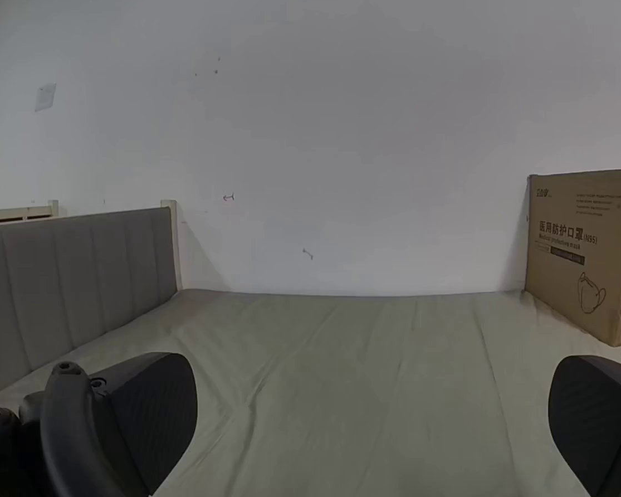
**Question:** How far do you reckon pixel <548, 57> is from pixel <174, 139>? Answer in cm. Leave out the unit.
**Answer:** 173.3

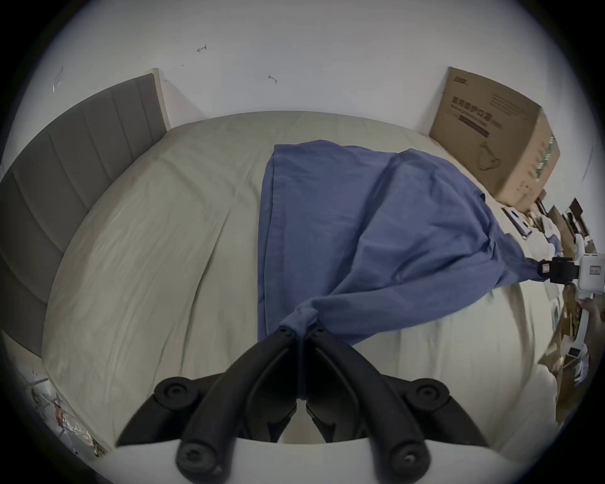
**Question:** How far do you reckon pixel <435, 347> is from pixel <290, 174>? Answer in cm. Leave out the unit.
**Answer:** 33.0

